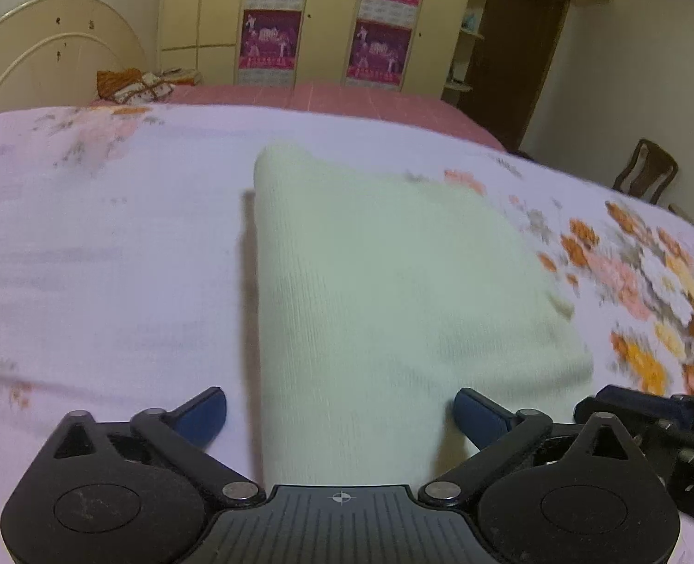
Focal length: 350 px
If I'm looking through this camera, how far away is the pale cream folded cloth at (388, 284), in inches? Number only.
7
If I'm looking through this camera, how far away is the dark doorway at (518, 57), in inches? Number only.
100
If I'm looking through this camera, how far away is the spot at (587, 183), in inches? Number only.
21
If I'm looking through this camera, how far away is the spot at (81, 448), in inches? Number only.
3
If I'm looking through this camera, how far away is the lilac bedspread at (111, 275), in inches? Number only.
7
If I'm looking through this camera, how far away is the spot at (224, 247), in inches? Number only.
9
